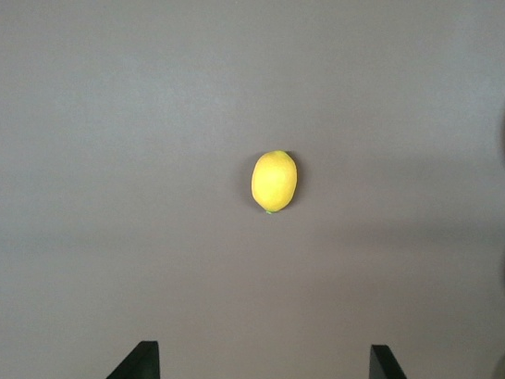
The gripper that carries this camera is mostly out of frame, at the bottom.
Q1. What advance is still needed to bring the fingertips level with the lemon? No need to be exact. Say it as you would aloud.
A1. thirty-three centimetres

Q2. Is the gripper's aim off the lemon by no more than 4.6 centimetres? (Y/N)
A2. N

